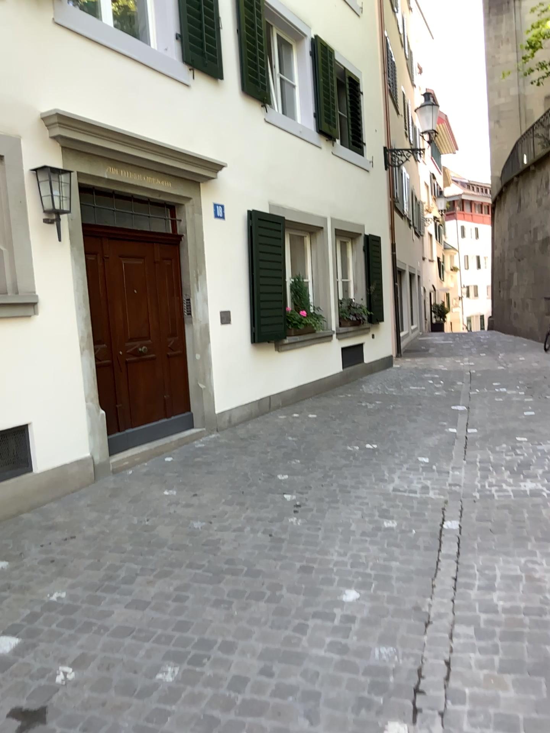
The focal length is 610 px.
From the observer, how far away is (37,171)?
440 cm

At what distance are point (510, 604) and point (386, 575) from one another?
0.61m

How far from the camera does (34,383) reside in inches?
173

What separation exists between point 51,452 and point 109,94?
2825 millimetres

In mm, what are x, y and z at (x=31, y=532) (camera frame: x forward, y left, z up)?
(3855, 1545, -1063)

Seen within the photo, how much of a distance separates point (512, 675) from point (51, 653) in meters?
1.87

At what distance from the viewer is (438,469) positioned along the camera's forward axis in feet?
16.0

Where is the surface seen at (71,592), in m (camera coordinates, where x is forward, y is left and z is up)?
(3.06, 1.03, -1.15)

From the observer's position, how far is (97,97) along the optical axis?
15.5ft

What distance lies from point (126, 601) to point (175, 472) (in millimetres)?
2038

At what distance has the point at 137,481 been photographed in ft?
15.7

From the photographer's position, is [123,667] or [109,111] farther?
[109,111]

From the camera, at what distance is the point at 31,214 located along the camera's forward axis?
434 centimetres

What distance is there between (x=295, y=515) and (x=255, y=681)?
1.71 metres

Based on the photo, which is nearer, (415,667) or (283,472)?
(415,667)

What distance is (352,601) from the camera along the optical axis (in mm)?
2916

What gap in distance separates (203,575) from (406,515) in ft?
4.77

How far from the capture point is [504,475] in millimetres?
4648

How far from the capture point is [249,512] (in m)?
4.10

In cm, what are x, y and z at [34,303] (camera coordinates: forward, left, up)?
(436, 172, 43)

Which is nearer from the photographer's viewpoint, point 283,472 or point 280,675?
point 280,675
